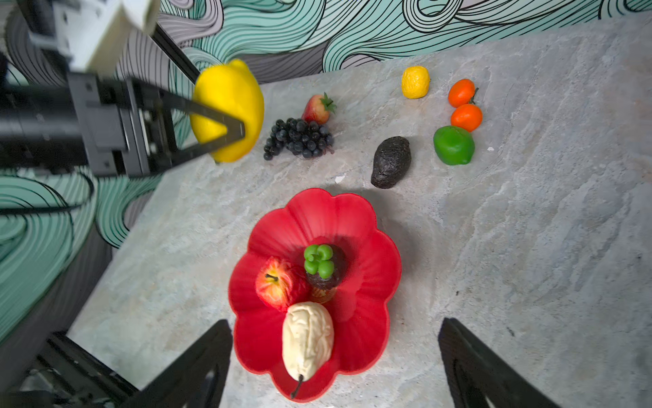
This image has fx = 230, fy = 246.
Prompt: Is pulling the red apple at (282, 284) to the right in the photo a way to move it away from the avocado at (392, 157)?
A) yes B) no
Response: B

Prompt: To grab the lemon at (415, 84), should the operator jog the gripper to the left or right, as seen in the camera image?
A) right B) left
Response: A

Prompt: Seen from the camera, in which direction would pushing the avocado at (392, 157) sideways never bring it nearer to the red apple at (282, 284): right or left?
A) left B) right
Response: B

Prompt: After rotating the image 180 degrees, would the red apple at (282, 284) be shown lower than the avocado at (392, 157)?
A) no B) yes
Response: A

